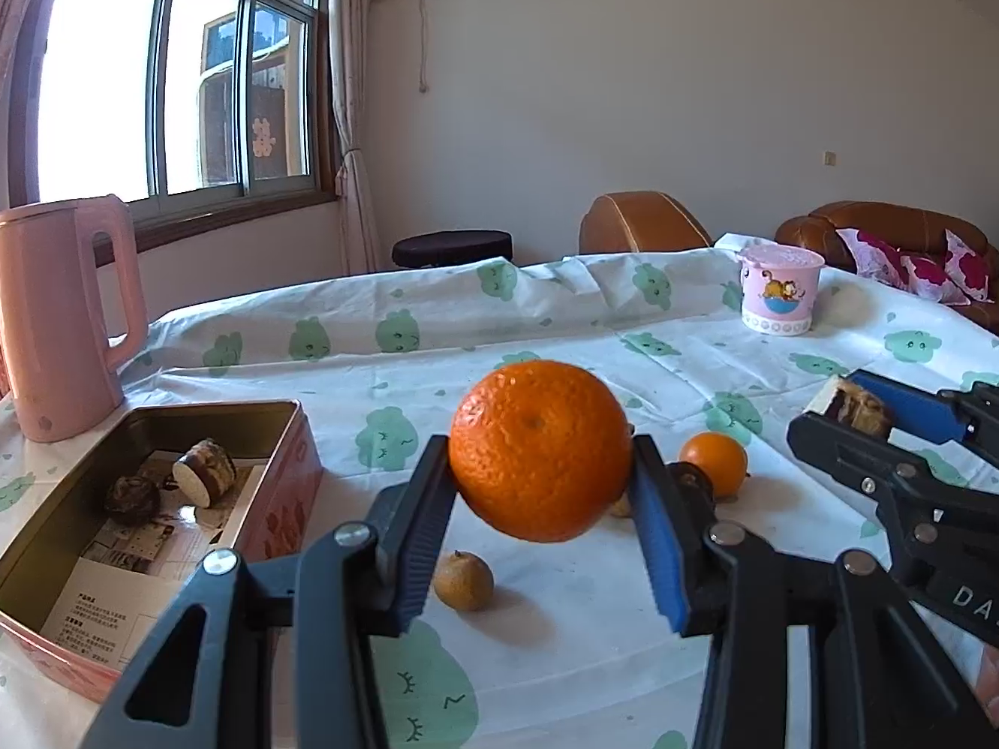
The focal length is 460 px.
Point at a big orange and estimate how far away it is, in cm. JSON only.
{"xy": [538, 438], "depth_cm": 9.8}
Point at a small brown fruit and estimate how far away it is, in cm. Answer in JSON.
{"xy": [463, 584], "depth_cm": 16.0}
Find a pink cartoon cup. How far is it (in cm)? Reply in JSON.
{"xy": [780, 279], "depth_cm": 43.1}
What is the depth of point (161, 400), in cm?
31.7
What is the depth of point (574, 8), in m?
2.13
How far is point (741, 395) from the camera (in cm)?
32.7
